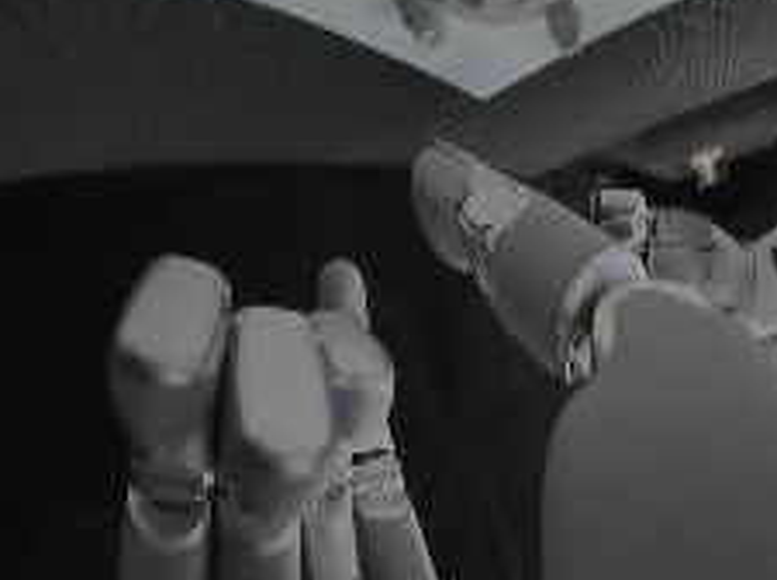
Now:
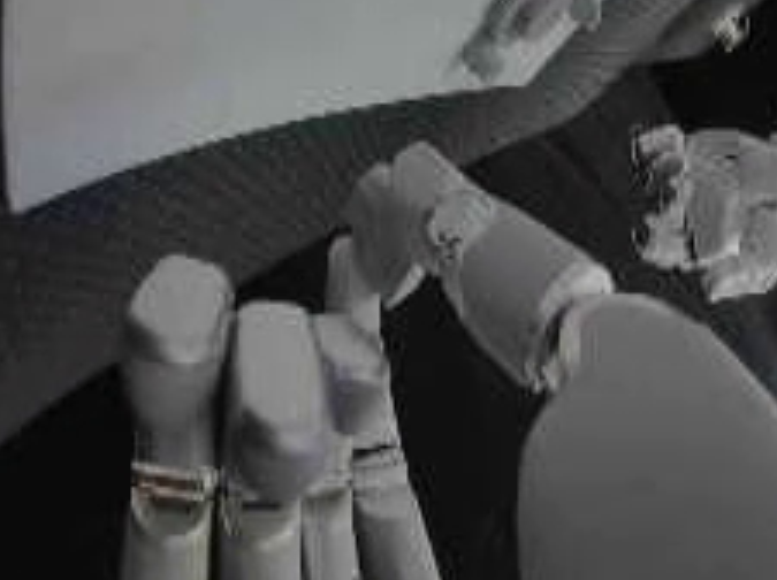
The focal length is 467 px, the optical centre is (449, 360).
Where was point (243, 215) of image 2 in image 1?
[86, 79]
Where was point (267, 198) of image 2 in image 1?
[121, 71]
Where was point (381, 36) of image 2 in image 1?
out of view
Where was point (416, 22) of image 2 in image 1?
out of view
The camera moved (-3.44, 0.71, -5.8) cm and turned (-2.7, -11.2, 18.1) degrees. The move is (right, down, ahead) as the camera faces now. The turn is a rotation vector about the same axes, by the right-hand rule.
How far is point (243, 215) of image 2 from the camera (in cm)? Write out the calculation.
Match in image 1: (86, 79)
Lens distortion: too large to triangulate
Depth by eye ≈ 23.0 cm
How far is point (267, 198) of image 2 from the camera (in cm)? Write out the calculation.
Match in image 1: (121, 71)
Lens distortion: too large to triangulate
Depth by eye ≈ 23.8 cm
